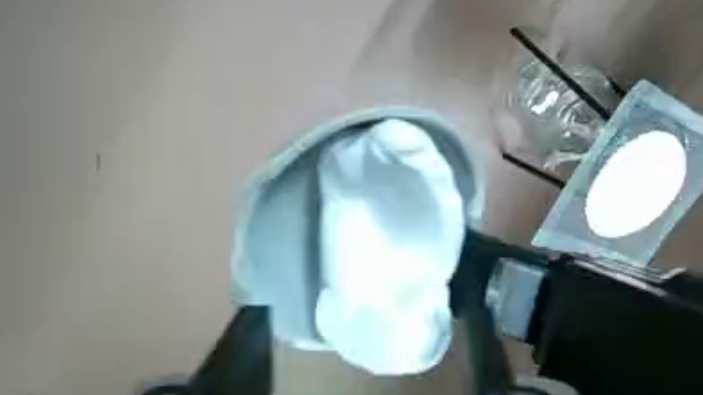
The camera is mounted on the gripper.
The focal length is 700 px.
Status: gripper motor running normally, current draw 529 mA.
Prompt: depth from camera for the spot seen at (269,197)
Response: Roughly 18.8 cm.

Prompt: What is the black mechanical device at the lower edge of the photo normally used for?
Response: Grasping and holding objects

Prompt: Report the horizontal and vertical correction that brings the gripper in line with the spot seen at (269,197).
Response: Correction is 2.9 cm left and 2.5 cm up.

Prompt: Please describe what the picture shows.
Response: The picture shows a slightly blurred view of a bright white, lumpy item at a pale rounded vessel, with black gripper parts in view and transparent items to the right on a light brownish surface.

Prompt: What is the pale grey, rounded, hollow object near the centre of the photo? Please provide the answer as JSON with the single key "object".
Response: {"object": "container"}

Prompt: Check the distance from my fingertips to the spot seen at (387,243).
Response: Close to 2.8 cm.

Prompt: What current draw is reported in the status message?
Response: The reported current draw is 529 mA.

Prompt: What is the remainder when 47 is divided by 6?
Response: The remainder is 5.

